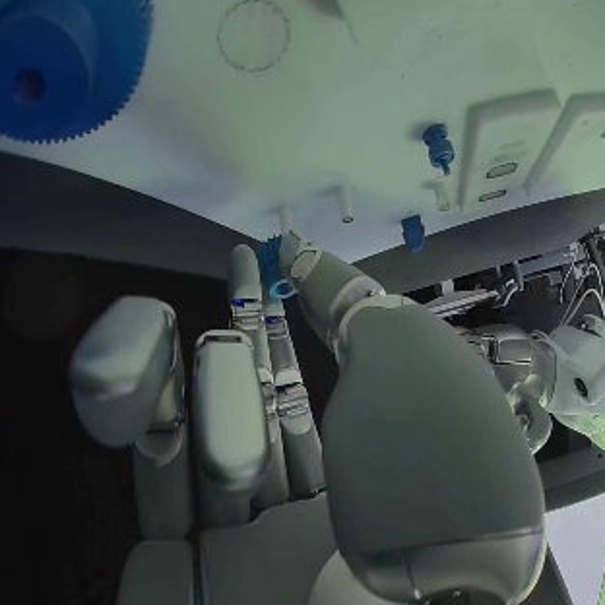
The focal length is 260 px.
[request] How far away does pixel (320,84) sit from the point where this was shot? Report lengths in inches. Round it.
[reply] 4 in or so.
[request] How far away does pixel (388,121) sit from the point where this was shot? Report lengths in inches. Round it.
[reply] 5 in or so.
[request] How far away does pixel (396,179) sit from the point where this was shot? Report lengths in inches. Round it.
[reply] 6 in or so.
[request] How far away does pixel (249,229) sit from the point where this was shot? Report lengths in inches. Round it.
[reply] 8 in or so.
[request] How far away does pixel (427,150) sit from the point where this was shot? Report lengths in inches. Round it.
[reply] 5 in or so.
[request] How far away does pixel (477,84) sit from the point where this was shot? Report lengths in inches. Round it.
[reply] 4 in or so.
